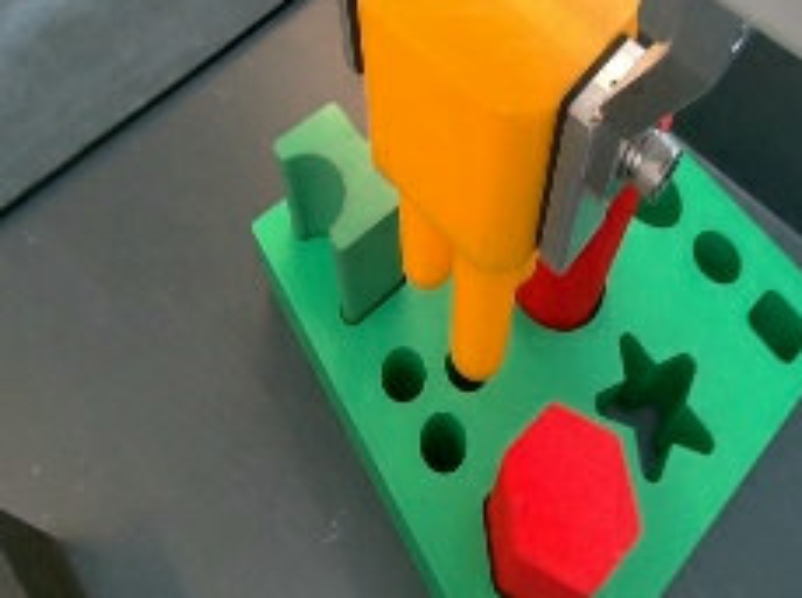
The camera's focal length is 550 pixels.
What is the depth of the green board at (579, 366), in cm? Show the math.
Real size ≈ 23.8 cm
Edge pixels: (373, 474), (786, 259)
Size in the image = sqrt((786 - 373)^2 + (474 - 259)^2) = 466 px
Distance from the camera = focal length * real size / size in the image = 550 * 23.8 / 466 = 28.1 cm
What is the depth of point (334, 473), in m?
0.292
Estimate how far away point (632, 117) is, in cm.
10.3
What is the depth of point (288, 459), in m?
0.294
